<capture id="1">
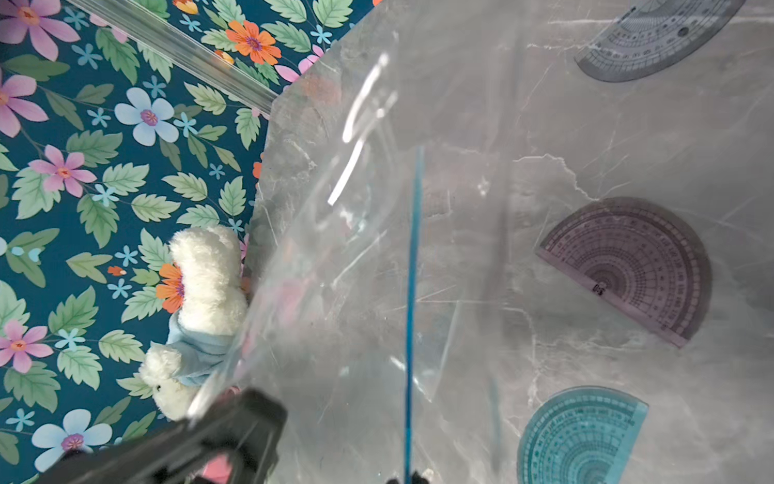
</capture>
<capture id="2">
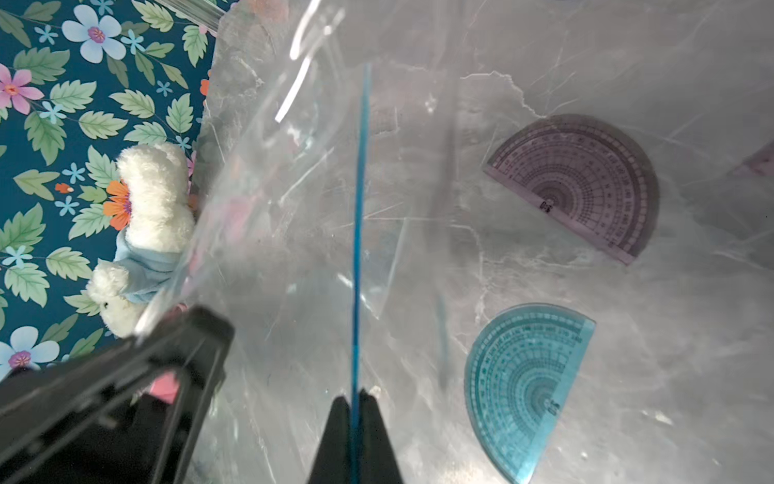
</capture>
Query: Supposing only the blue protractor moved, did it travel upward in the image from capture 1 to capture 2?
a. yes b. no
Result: a
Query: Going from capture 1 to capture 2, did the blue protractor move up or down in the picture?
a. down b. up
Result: b
